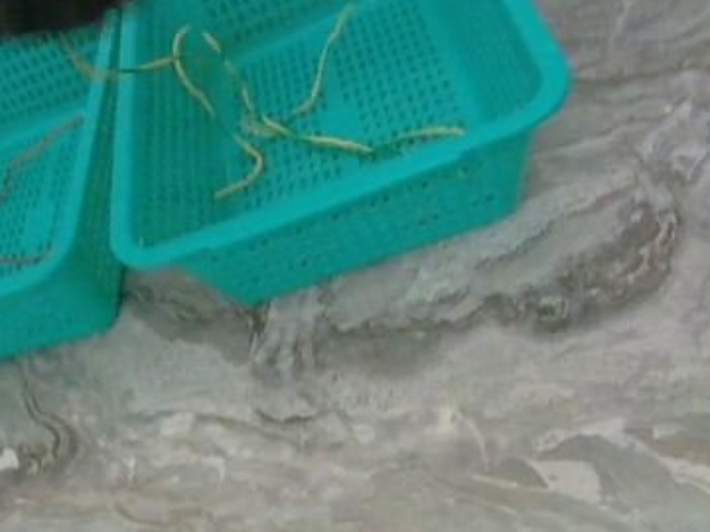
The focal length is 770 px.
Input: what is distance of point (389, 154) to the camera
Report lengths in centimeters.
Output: about 55.3 centimeters
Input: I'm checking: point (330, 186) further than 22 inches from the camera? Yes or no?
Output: no
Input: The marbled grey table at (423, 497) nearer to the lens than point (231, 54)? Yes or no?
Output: yes
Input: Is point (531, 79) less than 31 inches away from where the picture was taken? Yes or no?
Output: yes
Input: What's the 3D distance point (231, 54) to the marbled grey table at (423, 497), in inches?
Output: about 17.7 inches
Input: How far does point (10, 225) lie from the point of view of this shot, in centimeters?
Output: about 65.5 centimeters
